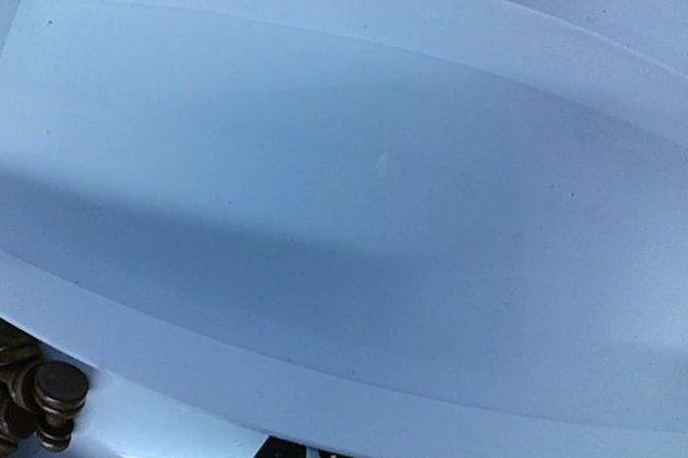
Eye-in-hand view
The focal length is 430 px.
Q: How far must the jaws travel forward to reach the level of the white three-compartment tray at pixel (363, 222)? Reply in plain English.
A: Around 0.025 m forward.
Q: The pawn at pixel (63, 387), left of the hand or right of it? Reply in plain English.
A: Looks like left.
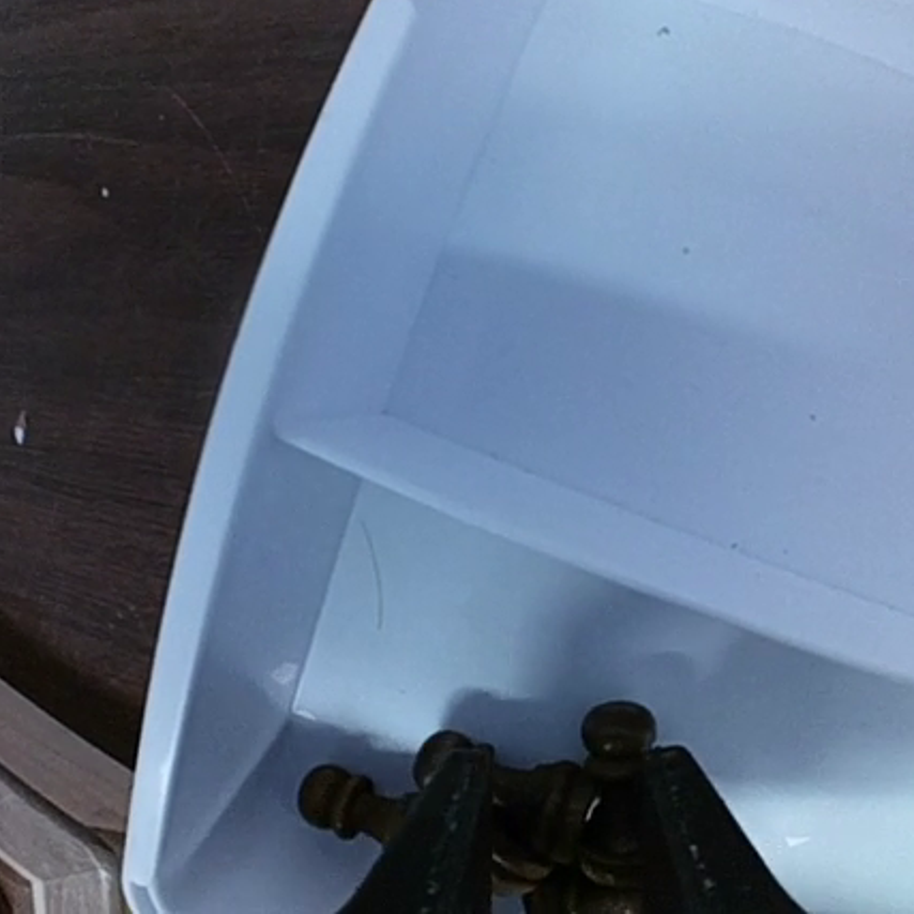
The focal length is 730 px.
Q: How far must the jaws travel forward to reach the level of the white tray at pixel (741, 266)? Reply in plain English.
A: Around 0.036 m forward.
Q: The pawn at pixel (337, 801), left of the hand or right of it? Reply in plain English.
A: Looks like left.
